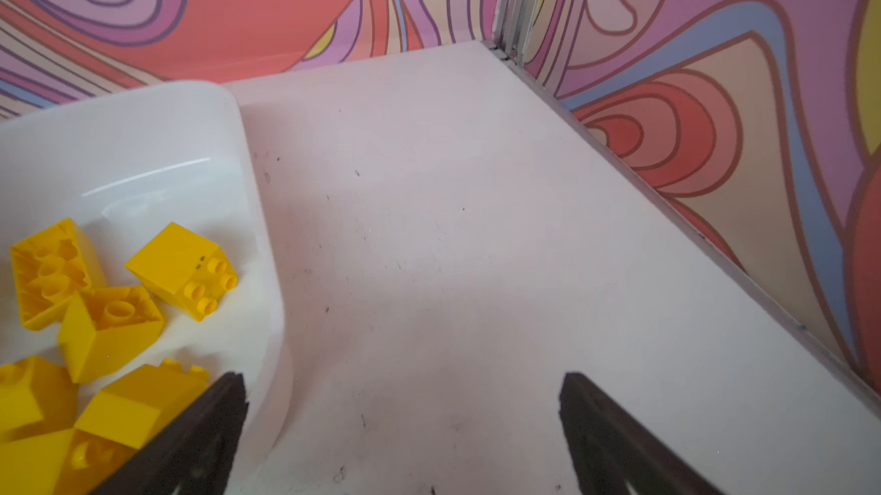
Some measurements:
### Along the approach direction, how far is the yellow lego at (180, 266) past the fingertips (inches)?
3.4 in

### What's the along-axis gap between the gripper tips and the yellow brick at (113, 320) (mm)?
69 mm

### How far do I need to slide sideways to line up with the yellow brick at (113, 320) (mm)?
left 144 mm

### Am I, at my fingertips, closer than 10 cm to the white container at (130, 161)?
nope

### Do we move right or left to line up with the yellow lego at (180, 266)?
left

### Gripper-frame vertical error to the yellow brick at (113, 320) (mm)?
down 43 mm

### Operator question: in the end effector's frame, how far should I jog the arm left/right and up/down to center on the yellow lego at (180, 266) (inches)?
left 4.5 in; down 1.0 in

